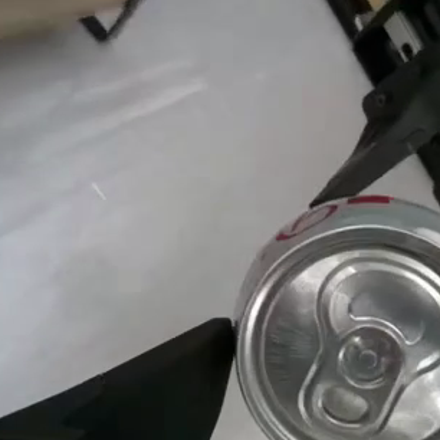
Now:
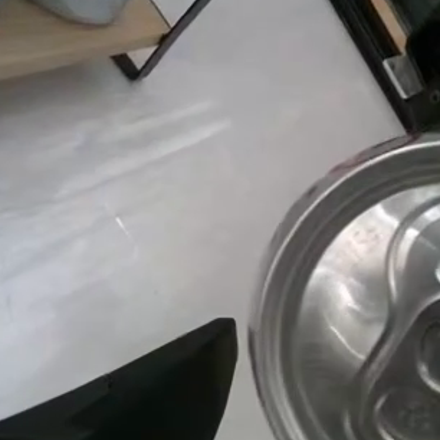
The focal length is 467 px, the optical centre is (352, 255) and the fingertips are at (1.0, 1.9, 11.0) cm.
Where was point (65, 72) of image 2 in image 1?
[33, 35]
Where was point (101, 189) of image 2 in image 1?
[77, 150]
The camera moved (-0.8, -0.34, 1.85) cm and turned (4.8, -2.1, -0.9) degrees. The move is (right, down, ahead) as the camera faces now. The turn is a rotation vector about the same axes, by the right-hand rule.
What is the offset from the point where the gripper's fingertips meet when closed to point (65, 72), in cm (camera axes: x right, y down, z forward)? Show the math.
Match in image 1: (33, 35)
Lens distortion: small
Without the rotation = (33, 35) rotated by (-4.8, 2.1, 0.9) degrees = (71, 81)
Parallax in y = 81 - 72 = 9 px, too small to triangulate
Depth ≈ 26.0 cm
Right of the camera ≈ -16.2 cm
Down from the camera ≈ -10.3 cm
Offset = (right, down, depth) - fingertips = (-16.2, -10.3, 26.0) - (1.0, 1.9, 11.0) = (-17.2, -12.2, 15.0) cm
Would the fingertips close on that exact spot? no
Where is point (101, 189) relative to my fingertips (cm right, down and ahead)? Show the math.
Match in image 1: (77, 150)
Lens distortion: small
Without the rotation = (77, 150) rotated by (-4.8, 2.1, 0.9) degrees = (105, 188)
Parallax in x = 105 - 101 = 4 px, too small to triangulate
Depth ≈ 25.4 cm
Right of the camera ≈ -13.8 cm
Down from the camera ≈ -3.7 cm
Offset = (right, down, depth) - fingertips = (-13.8, -3.7, 25.4) - (1.0, 1.9, 11.0) = (-14.8, -5.6, 14.4) cm
Would the fingertips close on that exact spot? no
